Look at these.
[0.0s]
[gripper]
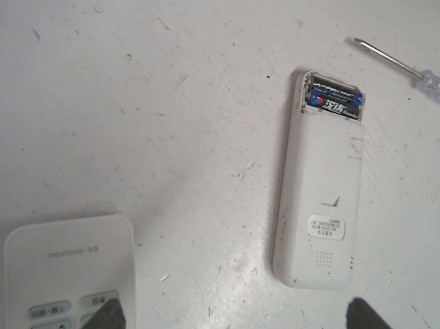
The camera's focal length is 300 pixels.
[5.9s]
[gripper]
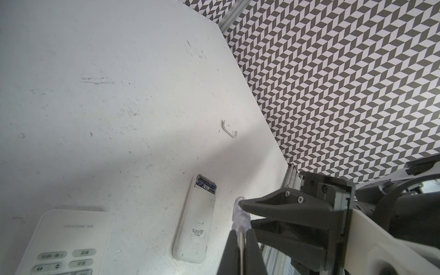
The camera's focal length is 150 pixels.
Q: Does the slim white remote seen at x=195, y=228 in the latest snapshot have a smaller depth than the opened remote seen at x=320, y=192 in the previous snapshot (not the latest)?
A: no
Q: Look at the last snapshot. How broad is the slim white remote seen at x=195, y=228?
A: 55 mm
